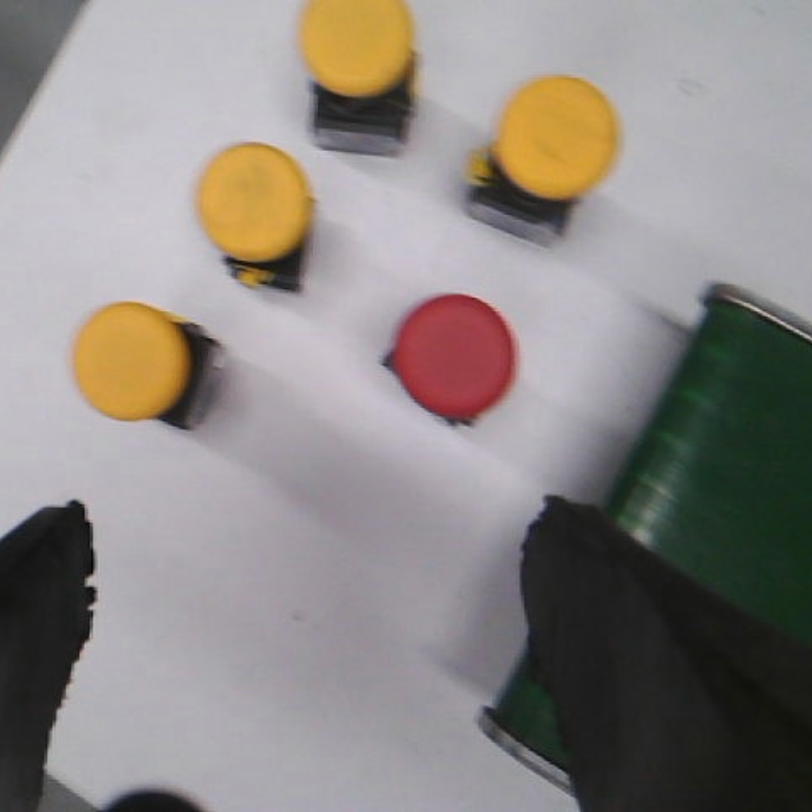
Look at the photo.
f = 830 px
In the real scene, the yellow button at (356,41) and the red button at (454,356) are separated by 10.6 cm, point to point.
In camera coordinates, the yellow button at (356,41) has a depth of 26.7 cm.
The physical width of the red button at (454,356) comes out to 3.8 cm.
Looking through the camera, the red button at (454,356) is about 25.8 cm away.
